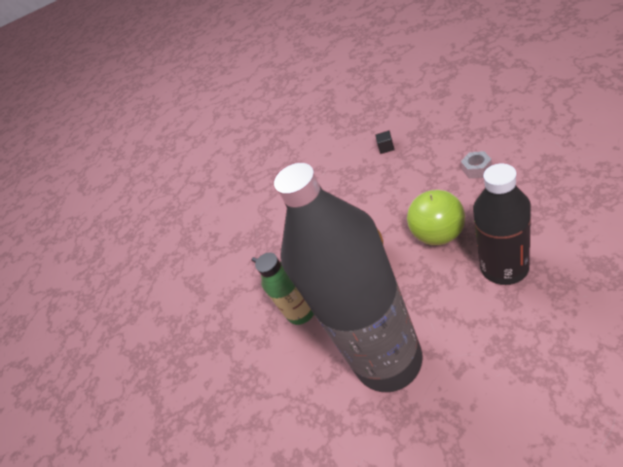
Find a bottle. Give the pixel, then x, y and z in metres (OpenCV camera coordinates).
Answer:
[282,290], at (-0.037, 0.073, 0.549)

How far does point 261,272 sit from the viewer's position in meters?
0.535

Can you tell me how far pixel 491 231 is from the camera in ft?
1.550

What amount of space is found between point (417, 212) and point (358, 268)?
0.267 meters

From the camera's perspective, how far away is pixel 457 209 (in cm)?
56.8

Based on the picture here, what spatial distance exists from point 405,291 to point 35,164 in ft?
4.084

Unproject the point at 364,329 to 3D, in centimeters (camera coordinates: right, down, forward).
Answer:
(4.9, 8.8, 39.7)

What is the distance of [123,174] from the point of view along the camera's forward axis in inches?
42.45

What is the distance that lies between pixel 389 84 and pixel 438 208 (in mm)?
455

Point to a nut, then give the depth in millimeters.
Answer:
(473,161), 682 millimeters

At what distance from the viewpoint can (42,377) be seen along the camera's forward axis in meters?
0.722

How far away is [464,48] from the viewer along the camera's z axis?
0.908 meters

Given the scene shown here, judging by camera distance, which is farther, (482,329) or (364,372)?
(482,329)

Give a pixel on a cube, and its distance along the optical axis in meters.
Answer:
(384, 142), 0.764 meters

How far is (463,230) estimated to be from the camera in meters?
0.616

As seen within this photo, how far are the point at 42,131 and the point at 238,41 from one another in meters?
0.747

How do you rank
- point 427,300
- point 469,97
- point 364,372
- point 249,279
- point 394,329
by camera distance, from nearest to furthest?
point 394,329, point 364,372, point 427,300, point 249,279, point 469,97

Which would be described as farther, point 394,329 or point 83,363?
point 83,363

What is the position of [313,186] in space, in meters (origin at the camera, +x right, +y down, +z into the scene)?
(0.002, -0.034, 0.314)

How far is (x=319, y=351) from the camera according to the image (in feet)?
1.876
